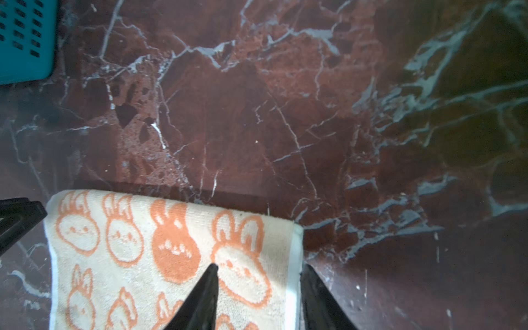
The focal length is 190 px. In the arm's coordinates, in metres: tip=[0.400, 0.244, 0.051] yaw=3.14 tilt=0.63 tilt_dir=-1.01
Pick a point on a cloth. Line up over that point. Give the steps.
Cloth: pixel (134, 249)
Going straight down, the gripper lands at: (270, 252)
Offset right in the picture: about -0.128 m
Offset up in the picture: about -0.014 m
Picture right, in the arm's axes = (cos(yaw), sin(yaw)) = (cos(3.14), sin(3.14)) = (-1.000, 0.002)
Picture up, in the arm's axes = (-sin(yaw), cos(yaw)) = (-0.002, -1.000)
Move = offset right * picture right + offset up * picture up = -0.128 * (-1.000, 0.002) + (-0.014) * (-0.002, -1.000) = (0.128, 0.014) m
New position = tip + move = (0.400, 0.244) + (0.128, 0.014) = (0.528, 0.258) m
Distance to move = sqrt(0.128^2 + 0.014^2) = 0.129 m
Already lined up (within 0.02 m)? 0.129 >= 0.02, so no
